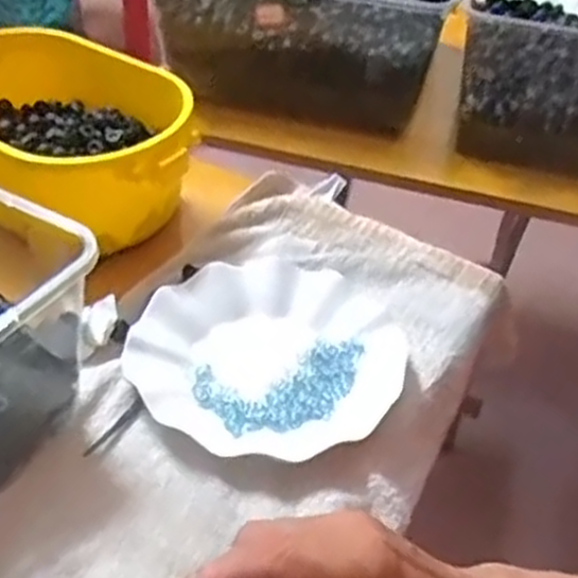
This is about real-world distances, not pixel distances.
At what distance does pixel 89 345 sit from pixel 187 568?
0.600ft

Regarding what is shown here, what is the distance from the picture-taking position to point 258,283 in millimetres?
625

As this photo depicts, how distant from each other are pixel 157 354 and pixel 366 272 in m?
0.189

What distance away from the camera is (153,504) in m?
0.489

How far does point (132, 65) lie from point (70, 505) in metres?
0.384

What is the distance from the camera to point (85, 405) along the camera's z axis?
54.3 cm

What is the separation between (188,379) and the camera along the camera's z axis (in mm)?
556

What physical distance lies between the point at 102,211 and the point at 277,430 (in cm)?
22.3

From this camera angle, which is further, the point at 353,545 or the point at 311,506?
the point at 311,506

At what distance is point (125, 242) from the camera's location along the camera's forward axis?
646mm

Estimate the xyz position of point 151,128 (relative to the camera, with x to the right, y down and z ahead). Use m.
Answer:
(-0.118, -0.135, 0.713)

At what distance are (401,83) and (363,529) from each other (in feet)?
1.836

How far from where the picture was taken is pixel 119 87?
2.360ft

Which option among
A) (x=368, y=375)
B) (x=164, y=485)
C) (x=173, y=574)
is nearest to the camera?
(x=173, y=574)

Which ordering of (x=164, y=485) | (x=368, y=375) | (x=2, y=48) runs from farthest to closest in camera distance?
(x=2, y=48)
(x=368, y=375)
(x=164, y=485)

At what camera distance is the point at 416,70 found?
79.5 centimetres

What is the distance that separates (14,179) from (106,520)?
0.863 feet

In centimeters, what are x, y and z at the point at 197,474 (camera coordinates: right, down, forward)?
(-5.7, 11.5, 50.4)

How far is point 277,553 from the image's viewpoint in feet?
1.107

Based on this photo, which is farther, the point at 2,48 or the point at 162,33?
the point at 162,33

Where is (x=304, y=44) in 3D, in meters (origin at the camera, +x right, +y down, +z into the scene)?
(0.015, -0.230, 0.802)

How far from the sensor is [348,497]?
1.647ft

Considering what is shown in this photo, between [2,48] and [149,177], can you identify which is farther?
[2,48]
